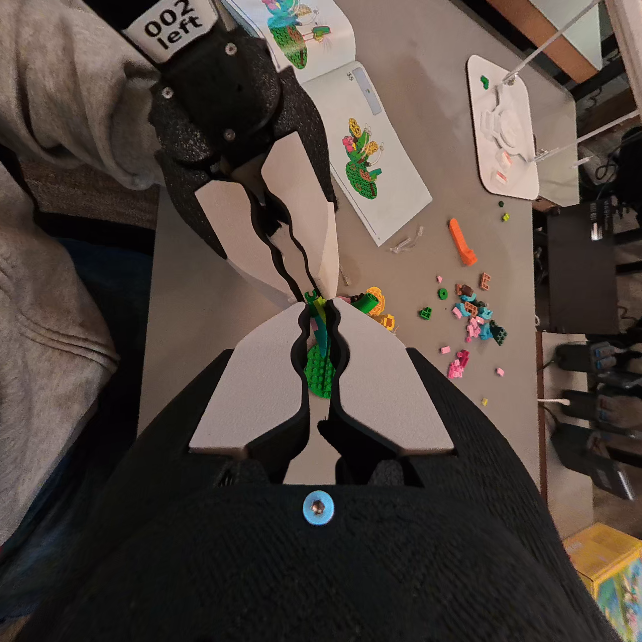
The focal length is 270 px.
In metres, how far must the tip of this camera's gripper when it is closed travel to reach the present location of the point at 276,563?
0.11

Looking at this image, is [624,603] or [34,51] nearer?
[34,51]

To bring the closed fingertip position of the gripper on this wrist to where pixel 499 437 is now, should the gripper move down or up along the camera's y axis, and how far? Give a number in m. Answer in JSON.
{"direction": "down", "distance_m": 0.037}

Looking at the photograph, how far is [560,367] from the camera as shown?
19.24 inches

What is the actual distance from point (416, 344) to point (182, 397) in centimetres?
32.2

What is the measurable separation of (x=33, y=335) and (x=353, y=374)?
26.6 centimetres

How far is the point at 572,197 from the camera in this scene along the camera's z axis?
21.98 inches

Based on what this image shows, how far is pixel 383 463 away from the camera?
6.0cm

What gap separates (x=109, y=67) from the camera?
16.5 cm

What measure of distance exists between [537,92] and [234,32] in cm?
67.2

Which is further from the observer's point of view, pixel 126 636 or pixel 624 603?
pixel 624 603

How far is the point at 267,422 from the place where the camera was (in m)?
0.07

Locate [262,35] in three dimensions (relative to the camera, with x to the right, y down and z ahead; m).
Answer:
(-0.058, -0.283, 0.267)

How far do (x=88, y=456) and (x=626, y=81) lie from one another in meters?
3.51

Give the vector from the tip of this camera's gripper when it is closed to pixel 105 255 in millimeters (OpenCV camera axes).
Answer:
(-280, -77, 206)

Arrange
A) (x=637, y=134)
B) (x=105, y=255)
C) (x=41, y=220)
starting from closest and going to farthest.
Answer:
(x=105, y=255) → (x=41, y=220) → (x=637, y=134)

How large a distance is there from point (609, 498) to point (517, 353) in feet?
8.60

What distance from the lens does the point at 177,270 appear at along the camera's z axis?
23.9cm

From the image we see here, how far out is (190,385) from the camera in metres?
0.08

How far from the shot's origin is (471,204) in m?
0.42

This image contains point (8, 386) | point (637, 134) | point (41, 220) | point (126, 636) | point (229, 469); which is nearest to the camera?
point (126, 636)

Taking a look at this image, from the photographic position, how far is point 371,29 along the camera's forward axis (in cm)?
35.1

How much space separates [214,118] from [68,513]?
1.271 ft

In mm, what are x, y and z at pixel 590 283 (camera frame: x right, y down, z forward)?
(503, -71, 504)

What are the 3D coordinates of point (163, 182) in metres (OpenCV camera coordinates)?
(-0.130, -0.114, 0.221)

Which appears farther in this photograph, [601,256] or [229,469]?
[601,256]

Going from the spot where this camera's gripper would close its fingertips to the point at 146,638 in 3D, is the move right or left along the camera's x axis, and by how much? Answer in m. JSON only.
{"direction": "left", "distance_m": 0.023}
